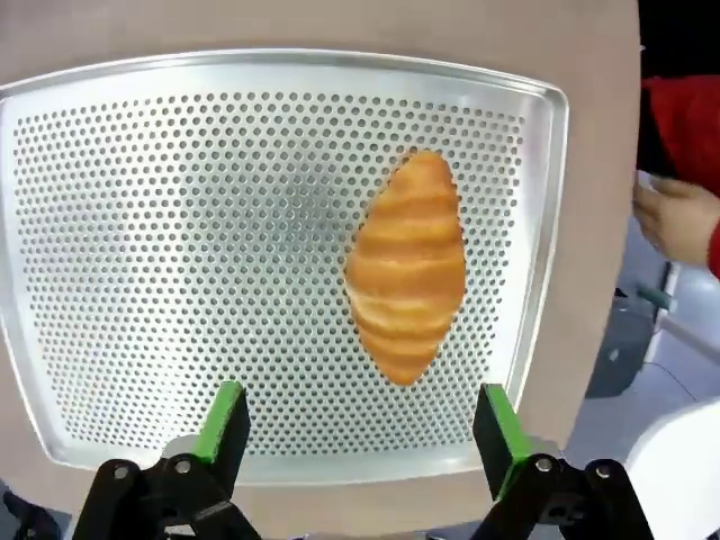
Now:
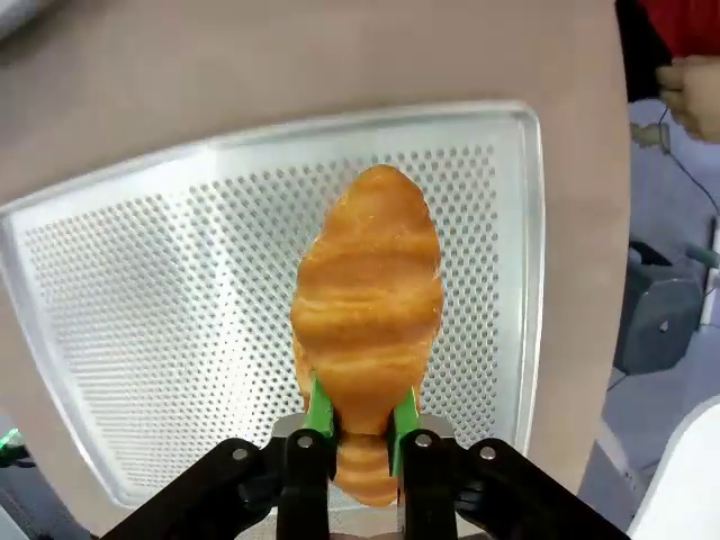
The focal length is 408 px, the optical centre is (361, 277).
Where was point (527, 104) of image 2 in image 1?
[556, 85]
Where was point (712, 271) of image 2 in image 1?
[661, 312]
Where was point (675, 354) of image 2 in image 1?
[622, 384]
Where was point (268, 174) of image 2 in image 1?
[302, 95]
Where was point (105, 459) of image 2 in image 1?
[44, 402]
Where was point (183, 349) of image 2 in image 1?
[164, 274]
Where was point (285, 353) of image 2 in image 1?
[278, 293]
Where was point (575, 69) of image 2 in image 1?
[600, 66]
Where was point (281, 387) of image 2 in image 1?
[266, 332]
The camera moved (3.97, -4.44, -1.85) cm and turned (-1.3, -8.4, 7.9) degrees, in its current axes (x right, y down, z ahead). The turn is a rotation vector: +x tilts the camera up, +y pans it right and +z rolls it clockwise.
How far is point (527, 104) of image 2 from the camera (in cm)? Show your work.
Match in image 1: (556, 85)
Lens distortion: too large to triangulate
Depth: about 22.8 cm
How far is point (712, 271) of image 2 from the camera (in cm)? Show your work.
Match in image 1: (661, 312)
Lens distortion: too large to triangulate
Depth: about 120.3 cm
